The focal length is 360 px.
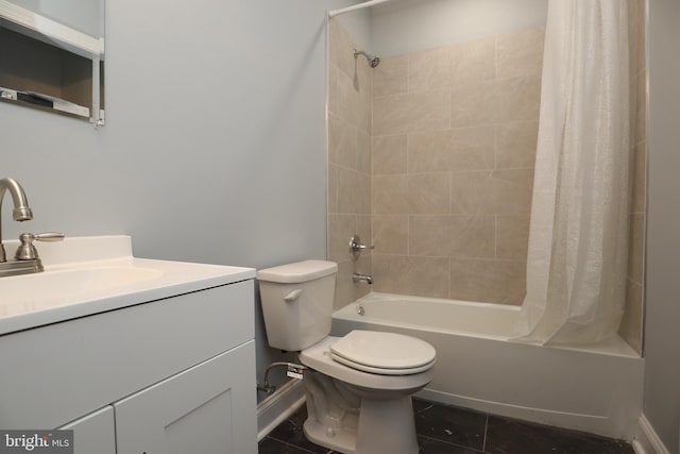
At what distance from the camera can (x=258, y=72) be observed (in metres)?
1.55

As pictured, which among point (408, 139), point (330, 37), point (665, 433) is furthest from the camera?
point (408, 139)

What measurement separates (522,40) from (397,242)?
58.4 inches

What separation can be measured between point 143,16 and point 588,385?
217 centimetres

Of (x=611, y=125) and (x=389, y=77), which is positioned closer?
(x=611, y=125)

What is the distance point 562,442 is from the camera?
1.51 metres

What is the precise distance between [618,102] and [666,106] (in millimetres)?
242

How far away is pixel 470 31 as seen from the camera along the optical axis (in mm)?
2354

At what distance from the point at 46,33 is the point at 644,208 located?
6.73 ft

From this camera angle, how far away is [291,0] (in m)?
1.77

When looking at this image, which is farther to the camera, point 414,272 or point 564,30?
point 414,272

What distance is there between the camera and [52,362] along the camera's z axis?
1.63 ft

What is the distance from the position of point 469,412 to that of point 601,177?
123cm

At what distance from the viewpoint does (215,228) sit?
1.34 m

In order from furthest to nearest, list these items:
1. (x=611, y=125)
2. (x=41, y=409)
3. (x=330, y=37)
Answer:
(x=330, y=37) > (x=611, y=125) > (x=41, y=409)

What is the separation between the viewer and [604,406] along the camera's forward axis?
1547 mm

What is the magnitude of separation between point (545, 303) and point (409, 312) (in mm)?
983

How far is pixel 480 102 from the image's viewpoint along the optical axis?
2.32m

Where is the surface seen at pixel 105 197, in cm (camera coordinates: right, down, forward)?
(-65, -8, 100)

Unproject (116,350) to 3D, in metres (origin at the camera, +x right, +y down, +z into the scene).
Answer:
(-0.35, 0.20, 0.57)

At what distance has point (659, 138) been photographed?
136 centimetres

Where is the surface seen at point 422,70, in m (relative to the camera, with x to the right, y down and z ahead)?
(0.56, -1.07, 2.47)

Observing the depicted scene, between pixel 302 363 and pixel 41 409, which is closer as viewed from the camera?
pixel 41 409
